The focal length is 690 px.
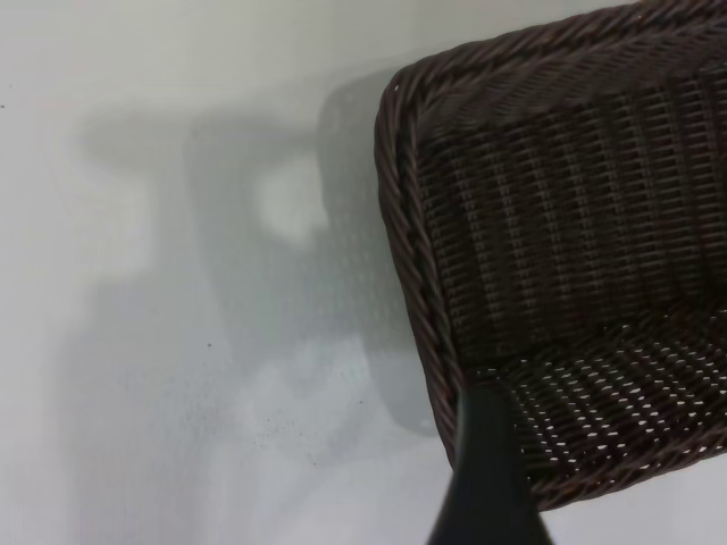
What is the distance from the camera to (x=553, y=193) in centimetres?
37.8

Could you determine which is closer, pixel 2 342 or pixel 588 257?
pixel 2 342

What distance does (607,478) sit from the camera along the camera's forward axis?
0.309 meters

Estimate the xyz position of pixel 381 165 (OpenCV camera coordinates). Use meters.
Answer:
(0.004, -0.046, 0.277)

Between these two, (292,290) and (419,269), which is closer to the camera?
(419,269)

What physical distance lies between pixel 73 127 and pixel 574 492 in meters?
0.288

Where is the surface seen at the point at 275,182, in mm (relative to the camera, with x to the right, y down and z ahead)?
(-50, -52, 363)

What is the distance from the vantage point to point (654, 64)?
1.106 ft

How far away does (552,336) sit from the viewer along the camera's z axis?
1.264ft

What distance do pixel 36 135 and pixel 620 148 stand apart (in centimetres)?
30.0

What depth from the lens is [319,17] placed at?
0.360m

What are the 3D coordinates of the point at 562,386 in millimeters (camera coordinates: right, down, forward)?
(98, 55, 359)

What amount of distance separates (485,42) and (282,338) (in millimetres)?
183

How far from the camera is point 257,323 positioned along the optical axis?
36.8 cm

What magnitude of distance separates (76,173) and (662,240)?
0.313 m

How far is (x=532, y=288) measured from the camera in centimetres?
38.0

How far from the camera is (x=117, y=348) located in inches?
13.95

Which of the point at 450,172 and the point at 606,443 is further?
the point at 450,172

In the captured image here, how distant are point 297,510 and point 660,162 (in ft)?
0.908

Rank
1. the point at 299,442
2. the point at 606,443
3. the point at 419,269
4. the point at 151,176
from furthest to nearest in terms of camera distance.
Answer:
the point at 299,442
the point at 151,176
the point at 606,443
the point at 419,269

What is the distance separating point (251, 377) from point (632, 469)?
0.191 metres

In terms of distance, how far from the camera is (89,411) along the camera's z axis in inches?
13.96

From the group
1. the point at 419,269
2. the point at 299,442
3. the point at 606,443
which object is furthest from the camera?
the point at 299,442
